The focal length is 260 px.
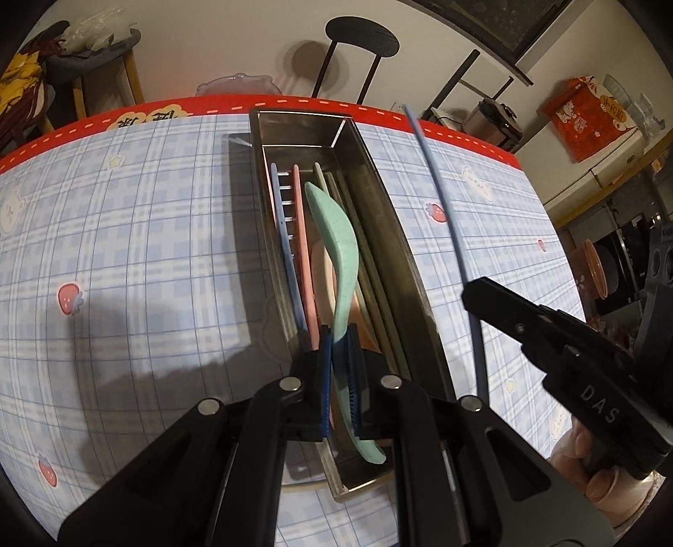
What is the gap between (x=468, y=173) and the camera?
33.5 cm

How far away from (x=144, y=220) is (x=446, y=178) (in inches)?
13.26

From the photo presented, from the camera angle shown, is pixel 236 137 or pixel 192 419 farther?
pixel 236 137

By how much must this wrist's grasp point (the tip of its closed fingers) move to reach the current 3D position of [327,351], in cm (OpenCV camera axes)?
(-0.4, -0.3, -3.1)

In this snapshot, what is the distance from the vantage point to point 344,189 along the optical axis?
22.8cm

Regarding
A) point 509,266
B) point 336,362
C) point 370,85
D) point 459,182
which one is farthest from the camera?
point 370,85

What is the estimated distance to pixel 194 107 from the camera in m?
0.213

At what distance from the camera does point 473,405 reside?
0.064 m

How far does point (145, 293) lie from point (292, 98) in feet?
0.888

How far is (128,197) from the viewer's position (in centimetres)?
15.6

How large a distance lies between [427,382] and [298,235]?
14.2 cm

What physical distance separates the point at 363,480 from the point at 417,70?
1.356 meters

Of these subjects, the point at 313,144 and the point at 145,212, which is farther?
the point at 313,144

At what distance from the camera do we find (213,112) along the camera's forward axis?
0.718 feet

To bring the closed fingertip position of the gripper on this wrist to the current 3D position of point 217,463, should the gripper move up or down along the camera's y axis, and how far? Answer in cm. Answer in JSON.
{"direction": "down", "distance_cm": 1.7}

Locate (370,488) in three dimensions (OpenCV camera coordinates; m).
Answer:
(0.019, 0.122, 0.107)

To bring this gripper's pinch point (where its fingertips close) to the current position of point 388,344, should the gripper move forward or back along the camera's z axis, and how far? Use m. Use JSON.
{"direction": "forward", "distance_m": 0.052}

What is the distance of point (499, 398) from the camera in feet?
0.676

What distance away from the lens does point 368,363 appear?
0.091m

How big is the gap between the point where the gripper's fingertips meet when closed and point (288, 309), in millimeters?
29

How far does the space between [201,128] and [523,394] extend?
457 mm

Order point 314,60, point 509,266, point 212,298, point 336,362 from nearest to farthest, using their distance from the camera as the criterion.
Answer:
point 336,362 < point 212,298 < point 509,266 < point 314,60

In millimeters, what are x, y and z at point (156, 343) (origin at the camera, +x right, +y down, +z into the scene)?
(-116, 47, 133)

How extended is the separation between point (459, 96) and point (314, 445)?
1.564 metres

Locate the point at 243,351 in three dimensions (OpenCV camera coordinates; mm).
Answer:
(-59, 51, 153)

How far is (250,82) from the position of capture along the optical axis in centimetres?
76.3

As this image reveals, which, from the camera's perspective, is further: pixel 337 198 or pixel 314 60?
pixel 314 60
